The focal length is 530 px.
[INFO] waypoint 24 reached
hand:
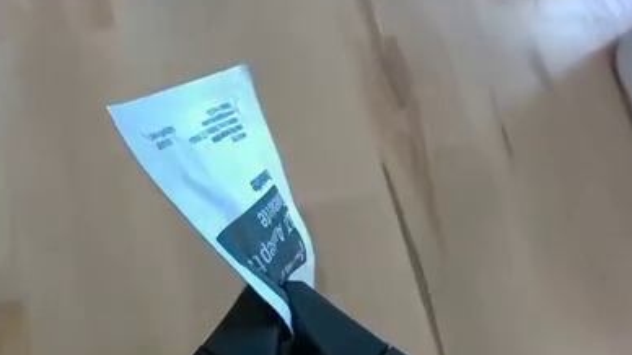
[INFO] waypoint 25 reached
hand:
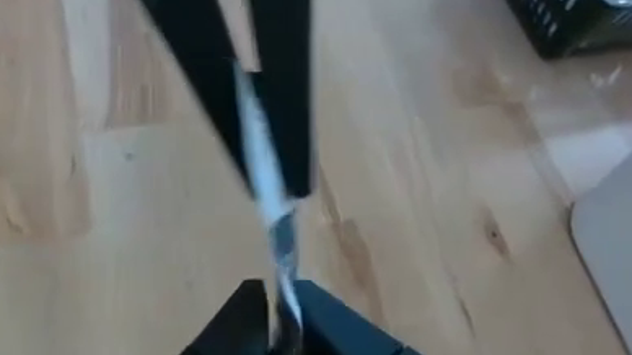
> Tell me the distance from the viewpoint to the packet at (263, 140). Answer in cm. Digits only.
9.4
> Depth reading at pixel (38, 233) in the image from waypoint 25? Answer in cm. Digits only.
20.0
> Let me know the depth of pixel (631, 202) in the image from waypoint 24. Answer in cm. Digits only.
23.3
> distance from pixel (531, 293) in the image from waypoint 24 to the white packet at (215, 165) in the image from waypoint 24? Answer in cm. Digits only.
14.9
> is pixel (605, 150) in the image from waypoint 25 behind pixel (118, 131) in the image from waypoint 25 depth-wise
yes
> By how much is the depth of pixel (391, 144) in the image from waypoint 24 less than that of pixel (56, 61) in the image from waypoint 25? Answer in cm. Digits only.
3.3
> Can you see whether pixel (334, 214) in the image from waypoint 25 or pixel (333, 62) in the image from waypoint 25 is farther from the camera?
pixel (333, 62) in the image from waypoint 25
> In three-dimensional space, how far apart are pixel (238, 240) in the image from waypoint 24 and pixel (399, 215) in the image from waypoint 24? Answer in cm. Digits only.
11.0
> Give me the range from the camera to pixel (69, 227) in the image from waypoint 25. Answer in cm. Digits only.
20.5
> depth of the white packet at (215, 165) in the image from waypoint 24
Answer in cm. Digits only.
10.3
